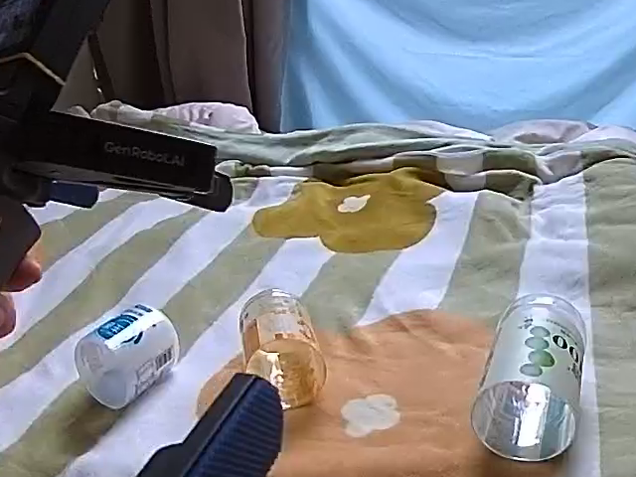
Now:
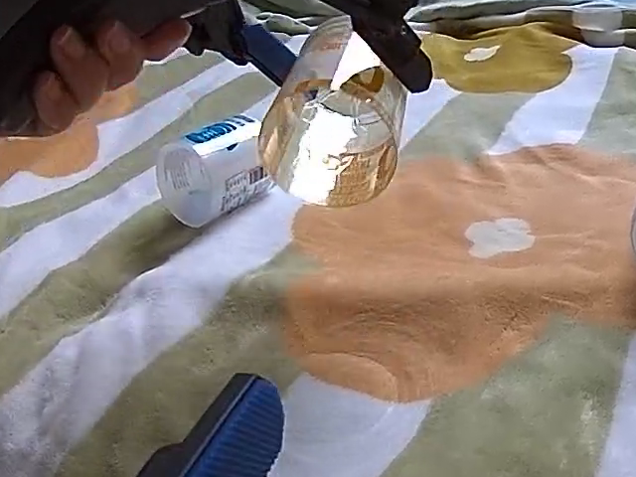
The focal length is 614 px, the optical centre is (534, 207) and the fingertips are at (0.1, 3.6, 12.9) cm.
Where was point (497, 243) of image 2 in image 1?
[368, 422]
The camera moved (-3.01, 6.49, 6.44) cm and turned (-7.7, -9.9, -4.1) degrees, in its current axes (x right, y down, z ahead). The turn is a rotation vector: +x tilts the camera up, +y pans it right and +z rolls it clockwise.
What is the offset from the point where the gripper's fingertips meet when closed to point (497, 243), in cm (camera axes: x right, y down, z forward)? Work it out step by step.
In image 1: (368, 422)
Lens distortion: too large to triangulate
Depth by eye ≈ 35.8 cm
Right of the camera = (x - centre x) · depth / focal length = (497 - 534) · 35.8 / 614 = -2.2 cm
Down from the camera = (y - centre y) · depth / focal length = (243 - 207) · 35.8 / 614 = 2.1 cm
From the fingertips = (right, down, depth) - fingertips = (-2.2, 2.1, 35.8) - (0.1, 3.6, 12.9) = (-2.3, -1.5, 22.9) cm
Would closing now pinch that exact spot? no
